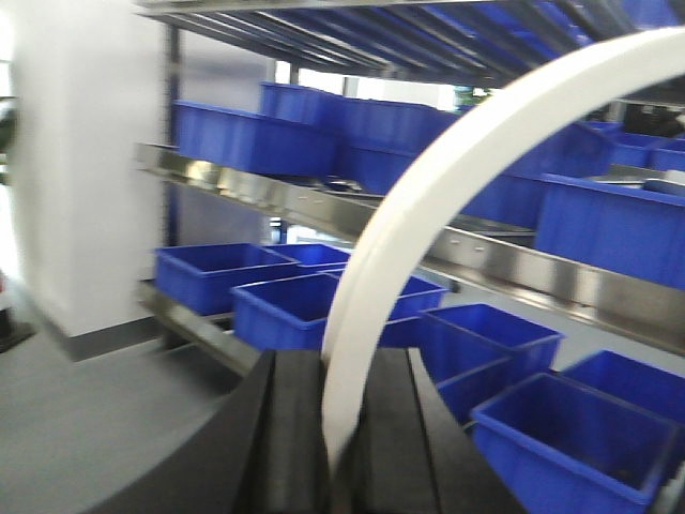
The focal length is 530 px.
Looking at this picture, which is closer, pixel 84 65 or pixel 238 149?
pixel 238 149

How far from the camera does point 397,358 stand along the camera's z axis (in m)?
0.106

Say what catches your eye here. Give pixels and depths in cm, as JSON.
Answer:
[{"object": "curved white PVC pipe", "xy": [428, 182], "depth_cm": 8.9}]

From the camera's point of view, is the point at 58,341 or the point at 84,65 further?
the point at 58,341

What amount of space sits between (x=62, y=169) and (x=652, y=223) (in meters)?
2.051

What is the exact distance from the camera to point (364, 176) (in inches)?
63.85

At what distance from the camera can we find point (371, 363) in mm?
102

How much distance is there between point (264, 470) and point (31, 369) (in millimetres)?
2634

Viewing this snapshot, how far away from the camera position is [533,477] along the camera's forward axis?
3.648ft

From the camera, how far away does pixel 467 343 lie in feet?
5.136

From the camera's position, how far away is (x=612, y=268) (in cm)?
89.9

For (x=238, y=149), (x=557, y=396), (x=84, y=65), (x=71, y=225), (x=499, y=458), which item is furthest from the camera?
(x=71, y=225)

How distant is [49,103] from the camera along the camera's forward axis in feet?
6.711

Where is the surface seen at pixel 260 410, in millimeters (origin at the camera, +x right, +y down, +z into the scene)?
(-11, 29, 87)

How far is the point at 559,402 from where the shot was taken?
1.382 meters

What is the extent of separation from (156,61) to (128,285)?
1.042m

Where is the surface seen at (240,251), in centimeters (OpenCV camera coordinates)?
(-37.6, 7.4, 226.8)

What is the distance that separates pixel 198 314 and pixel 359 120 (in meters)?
0.982
